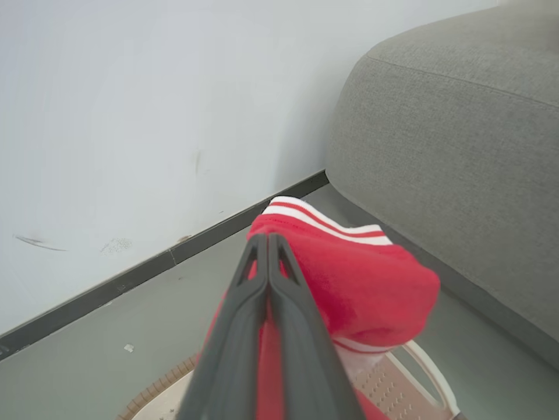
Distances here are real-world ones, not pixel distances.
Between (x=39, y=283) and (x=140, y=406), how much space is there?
0.963 feet

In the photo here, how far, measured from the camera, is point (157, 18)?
12.41 inches

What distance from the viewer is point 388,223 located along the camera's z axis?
441 millimetres

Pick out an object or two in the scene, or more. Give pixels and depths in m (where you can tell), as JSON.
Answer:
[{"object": "basket", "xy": [427, 370]}, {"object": "seat", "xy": [512, 146], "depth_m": 0.272}, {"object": "clothing", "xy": [360, 280]}]

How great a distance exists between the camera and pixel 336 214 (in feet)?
1.977

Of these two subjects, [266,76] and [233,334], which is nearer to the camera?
[233,334]

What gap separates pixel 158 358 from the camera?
0.411 meters

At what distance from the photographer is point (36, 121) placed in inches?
11.84

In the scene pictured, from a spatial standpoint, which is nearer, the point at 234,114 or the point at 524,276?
the point at 524,276

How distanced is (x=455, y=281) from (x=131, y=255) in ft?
1.651

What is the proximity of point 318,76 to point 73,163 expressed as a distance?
407 millimetres

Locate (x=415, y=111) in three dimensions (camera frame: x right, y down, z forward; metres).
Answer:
(0.162, -0.118, 0.338)

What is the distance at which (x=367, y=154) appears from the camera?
41.4cm

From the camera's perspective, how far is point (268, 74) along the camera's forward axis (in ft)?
1.451

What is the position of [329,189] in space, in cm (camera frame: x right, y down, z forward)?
(11.8, -4.9, 67.3)

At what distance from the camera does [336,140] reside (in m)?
0.465

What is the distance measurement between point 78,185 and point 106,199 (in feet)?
0.142

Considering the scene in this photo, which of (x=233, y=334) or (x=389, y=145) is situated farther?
(x=389, y=145)
